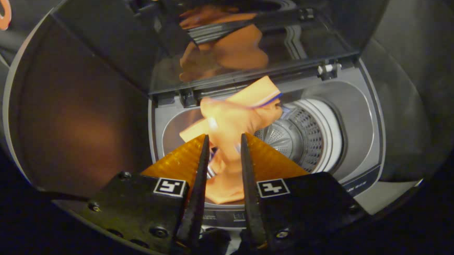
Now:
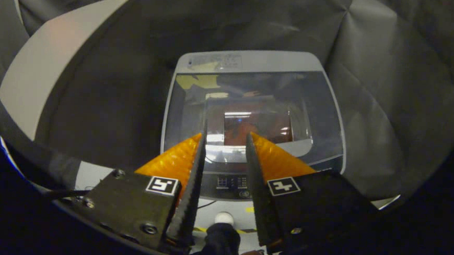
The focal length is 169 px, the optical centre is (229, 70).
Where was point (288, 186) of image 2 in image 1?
on the gripper
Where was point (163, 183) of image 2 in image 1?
on the gripper
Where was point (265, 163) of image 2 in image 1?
on the gripper
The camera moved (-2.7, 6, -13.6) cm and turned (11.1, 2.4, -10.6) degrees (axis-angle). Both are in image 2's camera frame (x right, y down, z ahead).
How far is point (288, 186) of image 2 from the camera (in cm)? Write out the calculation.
In image 1: it moves with the camera, so can't triangulate
Estimated depth ≈ 6.1 cm
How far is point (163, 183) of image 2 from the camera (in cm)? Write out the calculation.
In image 1: it moves with the camera, so can't triangulate
Estimated depth ≈ 6.2 cm
